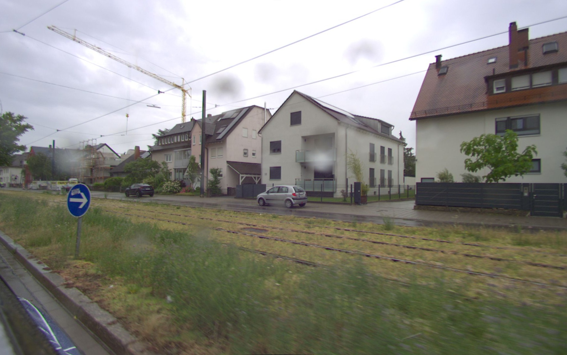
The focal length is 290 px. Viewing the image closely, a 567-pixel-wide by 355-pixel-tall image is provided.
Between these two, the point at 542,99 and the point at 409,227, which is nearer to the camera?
the point at 409,227

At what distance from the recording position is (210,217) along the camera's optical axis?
1476 cm

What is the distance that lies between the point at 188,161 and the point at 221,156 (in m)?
6.42

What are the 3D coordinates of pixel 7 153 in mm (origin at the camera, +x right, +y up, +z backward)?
(-16091, 1336, -17460)

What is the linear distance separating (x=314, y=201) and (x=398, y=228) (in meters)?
14.2

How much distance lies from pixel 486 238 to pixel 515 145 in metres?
10.2

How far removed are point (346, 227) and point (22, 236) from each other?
9.79m

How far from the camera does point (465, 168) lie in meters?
20.6

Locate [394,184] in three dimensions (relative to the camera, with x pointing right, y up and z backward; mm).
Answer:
(15348, -1058, -39231)

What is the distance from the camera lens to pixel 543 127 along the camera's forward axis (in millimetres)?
17907

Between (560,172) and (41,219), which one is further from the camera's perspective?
(560,172)

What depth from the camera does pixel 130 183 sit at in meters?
51.6

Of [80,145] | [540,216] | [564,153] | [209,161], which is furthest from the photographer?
[80,145]

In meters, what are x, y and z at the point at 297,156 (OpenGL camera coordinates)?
(1.93, 2.02, -30.24)

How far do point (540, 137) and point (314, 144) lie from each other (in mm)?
17944

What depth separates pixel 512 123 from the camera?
1902cm

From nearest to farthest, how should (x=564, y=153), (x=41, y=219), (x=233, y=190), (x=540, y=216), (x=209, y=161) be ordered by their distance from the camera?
(x=41, y=219), (x=540, y=216), (x=564, y=153), (x=233, y=190), (x=209, y=161)

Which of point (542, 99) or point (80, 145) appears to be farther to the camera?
point (80, 145)

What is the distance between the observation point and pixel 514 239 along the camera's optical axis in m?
8.13

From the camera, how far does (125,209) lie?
1970cm

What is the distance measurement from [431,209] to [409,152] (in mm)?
46953

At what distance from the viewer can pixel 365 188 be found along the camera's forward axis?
22.0 m

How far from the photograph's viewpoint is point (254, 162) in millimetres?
41502
